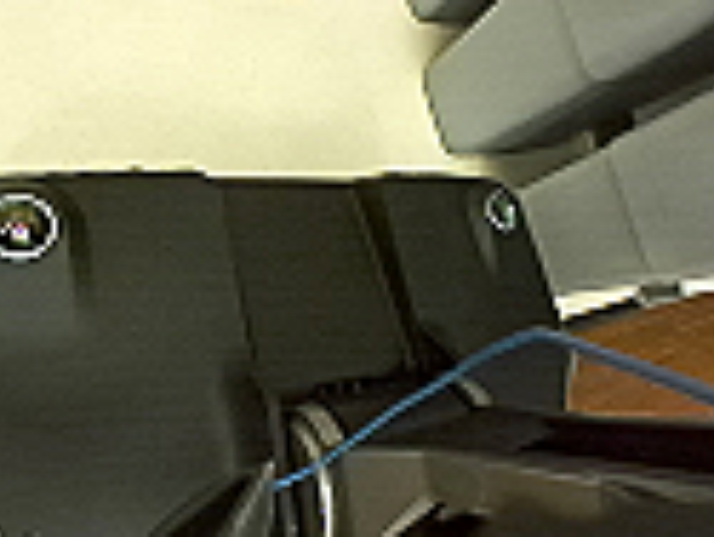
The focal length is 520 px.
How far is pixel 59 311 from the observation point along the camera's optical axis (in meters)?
0.42

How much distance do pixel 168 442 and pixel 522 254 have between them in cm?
49.5

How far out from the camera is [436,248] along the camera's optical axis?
62.6cm

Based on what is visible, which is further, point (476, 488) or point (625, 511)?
point (476, 488)

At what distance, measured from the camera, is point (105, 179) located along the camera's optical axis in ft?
1.54

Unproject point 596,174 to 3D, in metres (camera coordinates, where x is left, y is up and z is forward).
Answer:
(-0.364, 0.144, 0.800)

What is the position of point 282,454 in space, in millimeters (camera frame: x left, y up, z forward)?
(60, -149, 416)

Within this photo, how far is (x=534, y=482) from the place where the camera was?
0.26 meters

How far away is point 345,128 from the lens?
0.95 metres

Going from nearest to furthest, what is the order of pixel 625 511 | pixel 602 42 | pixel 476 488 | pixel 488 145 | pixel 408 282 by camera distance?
pixel 625 511
pixel 476 488
pixel 408 282
pixel 602 42
pixel 488 145

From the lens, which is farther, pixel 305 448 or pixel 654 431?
pixel 305 448

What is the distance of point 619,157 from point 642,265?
0.526 feet

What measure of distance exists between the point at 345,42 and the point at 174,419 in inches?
31.20

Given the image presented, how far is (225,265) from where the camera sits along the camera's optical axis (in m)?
0.49

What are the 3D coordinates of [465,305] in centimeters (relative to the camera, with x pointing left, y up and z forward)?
(-12.8, -4.4, 62.0)

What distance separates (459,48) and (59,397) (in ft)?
2.81

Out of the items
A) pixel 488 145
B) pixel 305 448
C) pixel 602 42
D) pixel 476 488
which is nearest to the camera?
pixel 476 488

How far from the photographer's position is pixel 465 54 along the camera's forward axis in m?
0.94

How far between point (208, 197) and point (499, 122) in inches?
23.80

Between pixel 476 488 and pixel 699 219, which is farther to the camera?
pixel 699 219

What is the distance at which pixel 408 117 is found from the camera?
1.02 m

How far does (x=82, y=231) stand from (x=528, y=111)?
0.71m

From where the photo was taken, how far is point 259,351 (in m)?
0.51
